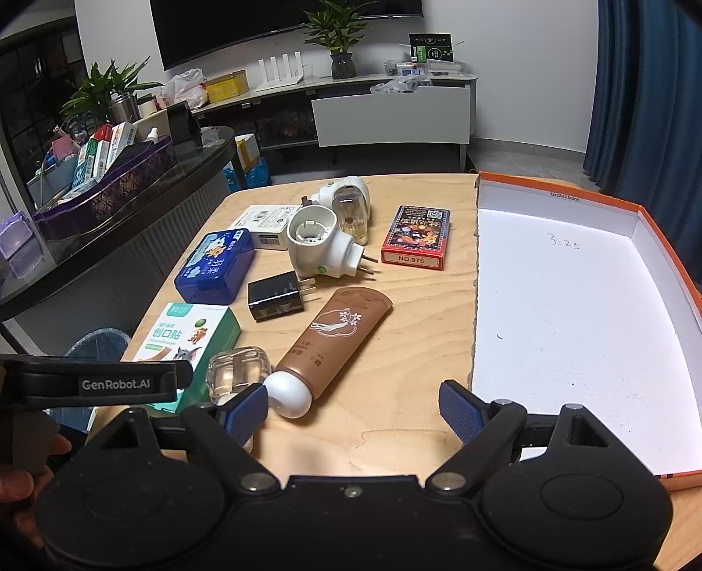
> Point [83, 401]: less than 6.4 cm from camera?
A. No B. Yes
A
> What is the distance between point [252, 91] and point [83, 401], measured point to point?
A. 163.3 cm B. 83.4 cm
A
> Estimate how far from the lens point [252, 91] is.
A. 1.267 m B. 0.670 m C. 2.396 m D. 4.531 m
A
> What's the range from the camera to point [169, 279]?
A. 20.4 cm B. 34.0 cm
B
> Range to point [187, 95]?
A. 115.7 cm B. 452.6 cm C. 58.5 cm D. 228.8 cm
A
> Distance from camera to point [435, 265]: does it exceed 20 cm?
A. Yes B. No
A
